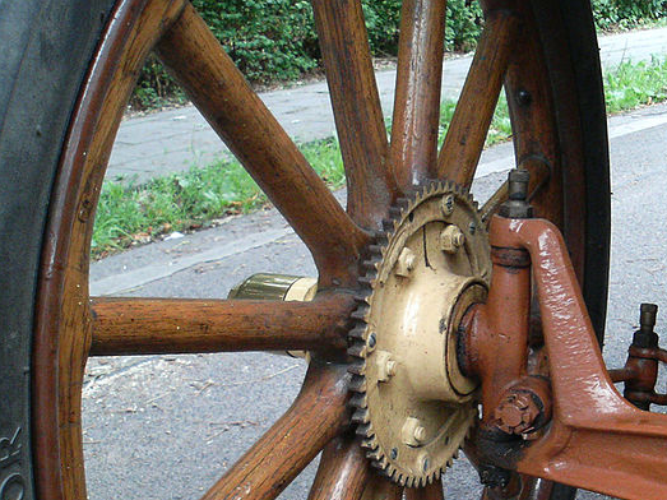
In reality, the bolted joint @ (523, 408) is 0.047 m wide.
